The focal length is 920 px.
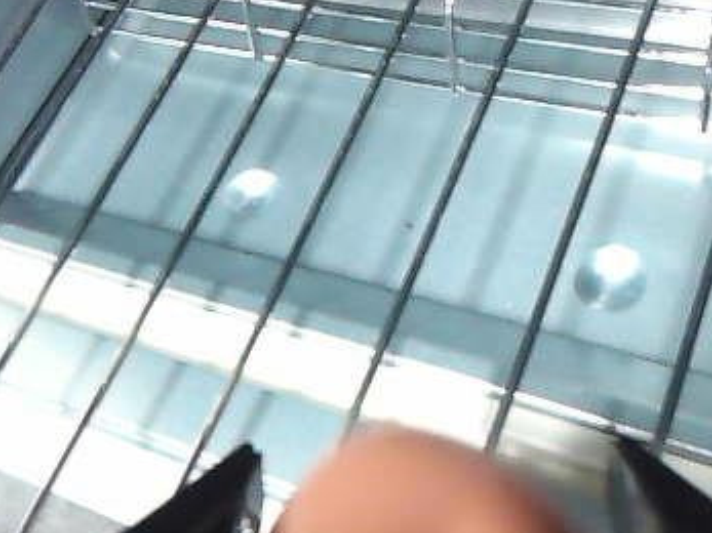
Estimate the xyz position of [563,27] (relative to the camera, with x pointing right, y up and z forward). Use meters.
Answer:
(0.054, 0.062, 0.237)

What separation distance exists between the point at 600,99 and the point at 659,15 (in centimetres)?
2.6

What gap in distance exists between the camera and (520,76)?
0.238 m

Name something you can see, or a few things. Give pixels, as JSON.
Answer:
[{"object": "rack", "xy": [450, 177]}]

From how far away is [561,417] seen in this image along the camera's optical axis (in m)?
0.165

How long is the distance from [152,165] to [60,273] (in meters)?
0.051

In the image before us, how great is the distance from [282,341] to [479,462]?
0.105m

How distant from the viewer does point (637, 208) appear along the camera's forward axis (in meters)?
0.207

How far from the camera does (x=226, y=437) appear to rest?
22.9cm

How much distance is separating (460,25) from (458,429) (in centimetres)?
12.1

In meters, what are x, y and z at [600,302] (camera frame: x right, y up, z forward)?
(0.053, -0.008, 0.198)

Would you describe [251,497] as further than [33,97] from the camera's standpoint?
No

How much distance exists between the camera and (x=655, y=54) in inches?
8.70

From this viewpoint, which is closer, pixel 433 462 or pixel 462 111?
pixel 433 462

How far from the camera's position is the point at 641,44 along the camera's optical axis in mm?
211

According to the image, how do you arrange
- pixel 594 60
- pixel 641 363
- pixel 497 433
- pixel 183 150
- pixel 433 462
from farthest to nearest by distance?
1. pixel 183 150
2. pixel 594 60
3. pixel 641 363
4. pixel 497 433
5. pixel 433 462

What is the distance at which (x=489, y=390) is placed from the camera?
0.173 meters

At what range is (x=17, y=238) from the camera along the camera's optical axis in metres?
0.244
